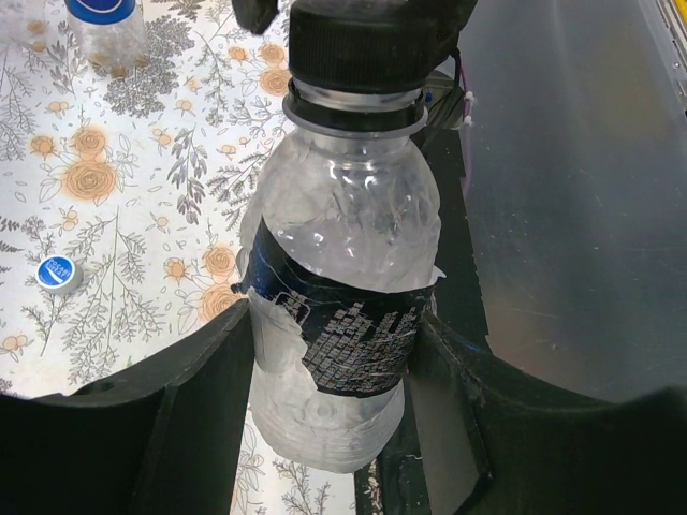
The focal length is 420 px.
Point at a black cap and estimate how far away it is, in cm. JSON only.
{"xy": [363, 47], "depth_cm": 7.5}
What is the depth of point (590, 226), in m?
0.493
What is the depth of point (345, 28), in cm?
7.4
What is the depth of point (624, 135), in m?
0.563
